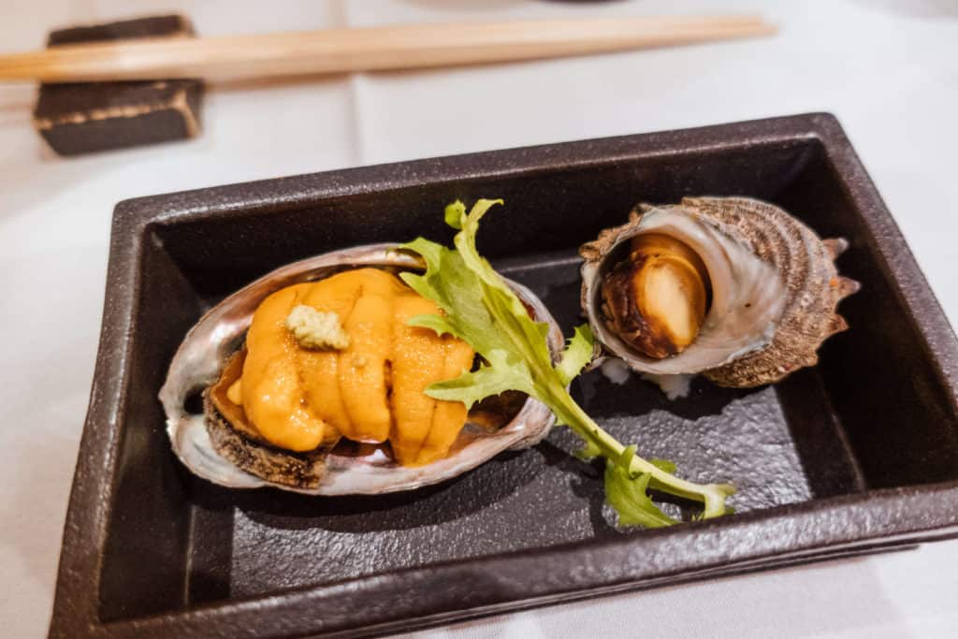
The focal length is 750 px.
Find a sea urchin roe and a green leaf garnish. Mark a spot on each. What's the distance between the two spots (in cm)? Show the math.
Sea urchin roe: pixel (352, 370), depth ~ 16.4 cm
Green leaf garnish: pixel (534, 366), depth ~ 17.6 cm
Offset across the image ~ 4.1 cm
Depth offset = 17.6 - 16.4 = 1.2 cm
Total distance = sqrt(offset across the image**2 + depth offset**2) = sqrt(4.1**2 + 1.2**2) = 4.3 cm
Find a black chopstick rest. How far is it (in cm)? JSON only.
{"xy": [118, 100], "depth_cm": 24.4}
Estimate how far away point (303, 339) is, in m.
0.163
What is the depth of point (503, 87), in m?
0.276
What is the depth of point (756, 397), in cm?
20.6
